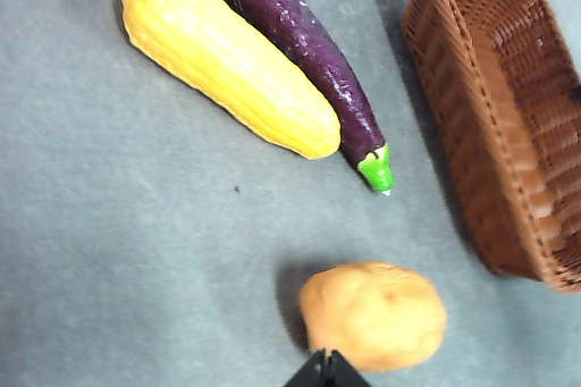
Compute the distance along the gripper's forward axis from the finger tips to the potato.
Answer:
Looking down the gripper's axis, the fingertips are behind the potato by 105 mm.
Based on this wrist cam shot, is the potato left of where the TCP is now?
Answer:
No.
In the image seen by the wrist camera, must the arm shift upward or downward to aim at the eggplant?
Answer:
To line up on the eggplant, the camera view shows the gripper should go up.
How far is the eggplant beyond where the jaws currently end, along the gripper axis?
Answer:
Along where the gripper points, the separation between its tips and the eggplant is 216 mm.
